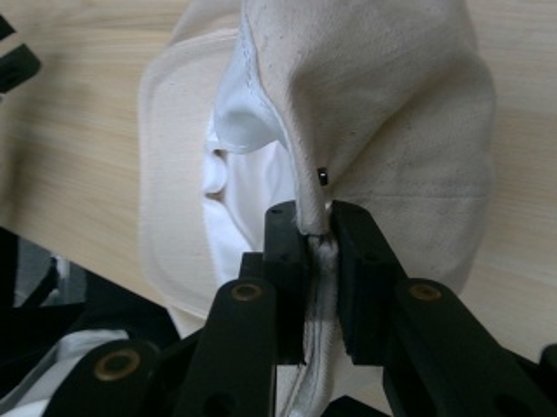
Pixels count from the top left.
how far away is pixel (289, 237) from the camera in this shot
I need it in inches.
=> I'd estimate 3.5 in.
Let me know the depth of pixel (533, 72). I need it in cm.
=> Maybe 17.9 cm.
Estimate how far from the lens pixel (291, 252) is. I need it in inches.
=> That's 3.3 in.
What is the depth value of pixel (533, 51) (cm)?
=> 17.8 cm from the camera.
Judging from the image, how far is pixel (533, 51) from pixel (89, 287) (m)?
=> Roughly 0.513 m in a straight line.
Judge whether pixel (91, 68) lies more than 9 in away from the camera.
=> Yes.
